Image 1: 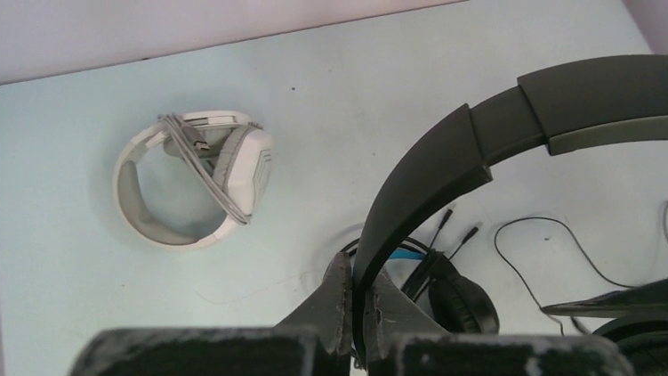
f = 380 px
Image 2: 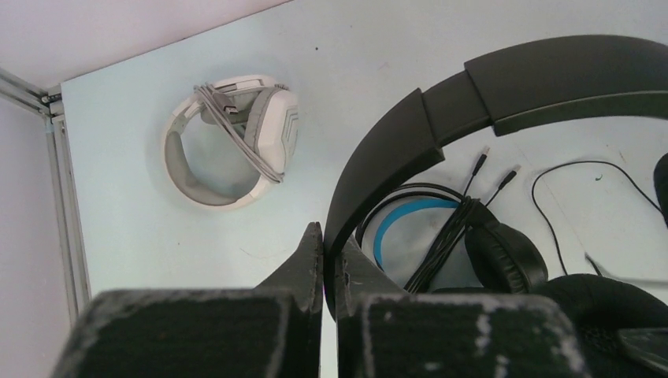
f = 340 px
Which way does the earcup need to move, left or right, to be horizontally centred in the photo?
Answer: Left.
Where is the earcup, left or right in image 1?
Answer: Right.
